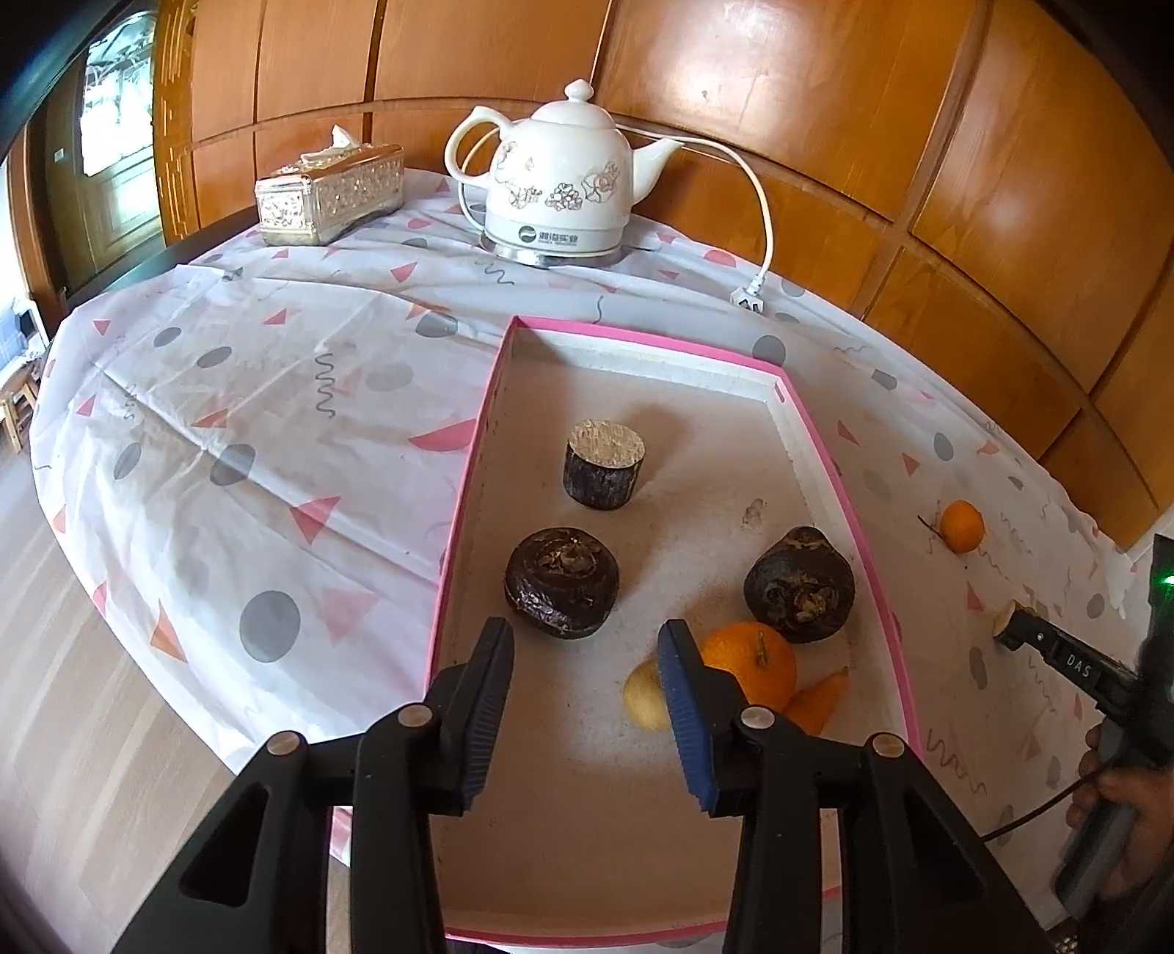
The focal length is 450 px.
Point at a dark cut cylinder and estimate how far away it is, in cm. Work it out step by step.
Pixel: (605, 452)
Endpoints: (588, 506), (614, 422)
Size in the image = sqrt((614 - 588)^2 + (506 - 422)^2) = 88 px
Real size: about 4.1 cm
Depth = focal length * real size / size in the image = 450 * 4.1 / 88 = 21.0 cm
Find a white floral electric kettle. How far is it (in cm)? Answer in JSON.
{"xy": [564, 180], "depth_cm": 31.7}
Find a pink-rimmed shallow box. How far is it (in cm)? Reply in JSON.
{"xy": [585, 842], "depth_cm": 12.0}
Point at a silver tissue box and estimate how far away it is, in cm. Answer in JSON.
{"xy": [323, 194], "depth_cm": 33.2}
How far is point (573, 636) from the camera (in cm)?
15.6
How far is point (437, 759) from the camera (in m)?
0.066
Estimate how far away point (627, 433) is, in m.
0.204
